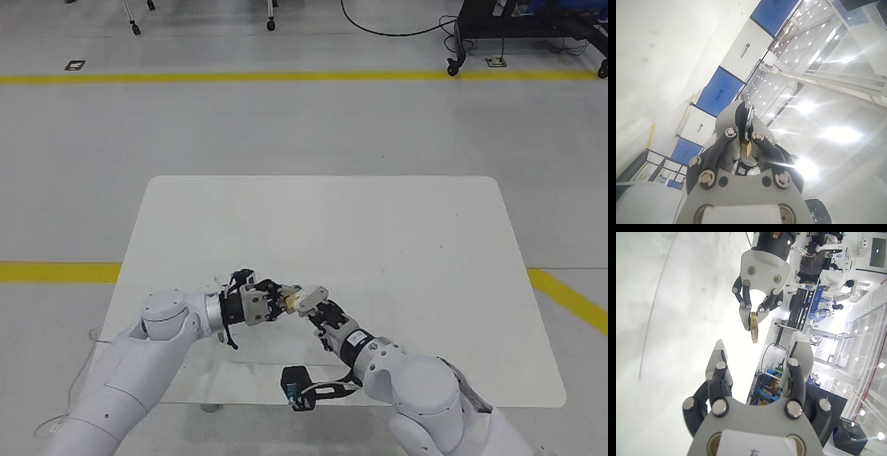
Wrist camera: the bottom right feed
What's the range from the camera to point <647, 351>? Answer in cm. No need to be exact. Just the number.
16
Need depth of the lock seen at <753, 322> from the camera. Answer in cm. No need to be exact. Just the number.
17
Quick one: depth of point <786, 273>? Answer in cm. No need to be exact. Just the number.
14
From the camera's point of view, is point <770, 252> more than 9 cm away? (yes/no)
Yes
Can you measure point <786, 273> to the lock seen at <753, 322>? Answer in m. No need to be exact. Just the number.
0.09
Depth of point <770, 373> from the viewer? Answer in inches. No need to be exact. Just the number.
129
